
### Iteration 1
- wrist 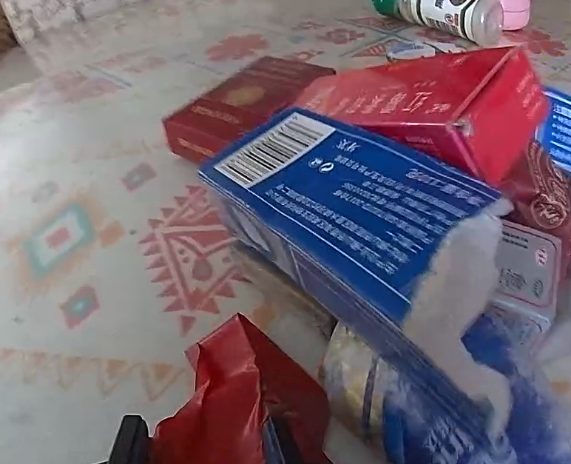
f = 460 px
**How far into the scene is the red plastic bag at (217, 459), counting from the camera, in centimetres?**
10.3 centimeters.


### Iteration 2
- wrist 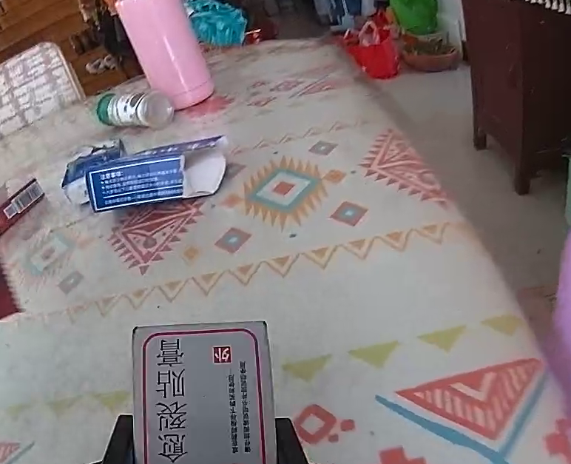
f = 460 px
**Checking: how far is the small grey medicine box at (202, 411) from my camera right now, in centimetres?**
Maybe 9.8 centimeters.

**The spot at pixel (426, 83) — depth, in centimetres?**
Around 238.0 centimeters.

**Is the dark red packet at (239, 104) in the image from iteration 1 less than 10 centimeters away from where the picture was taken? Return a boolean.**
false

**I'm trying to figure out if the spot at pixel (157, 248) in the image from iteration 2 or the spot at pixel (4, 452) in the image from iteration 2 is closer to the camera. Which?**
The spot at pixel (4, 452) in the image from iteration 2 is nearer the lens.

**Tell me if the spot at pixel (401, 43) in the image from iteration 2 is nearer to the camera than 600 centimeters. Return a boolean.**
true

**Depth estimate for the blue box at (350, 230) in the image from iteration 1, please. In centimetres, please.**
I'd estimate 10.8 centimeters.

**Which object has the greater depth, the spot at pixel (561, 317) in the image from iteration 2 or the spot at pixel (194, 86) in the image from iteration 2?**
Farther: the spot at pixel (194, 86) in the image from iteration 2

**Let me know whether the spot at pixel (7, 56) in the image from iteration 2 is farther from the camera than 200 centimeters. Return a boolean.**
true

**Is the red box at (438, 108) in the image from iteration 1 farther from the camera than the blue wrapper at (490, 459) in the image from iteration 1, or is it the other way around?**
The red box is further away.

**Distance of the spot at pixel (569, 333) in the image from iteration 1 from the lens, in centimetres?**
Roughly 11.1 centimeters from the viewpoint.

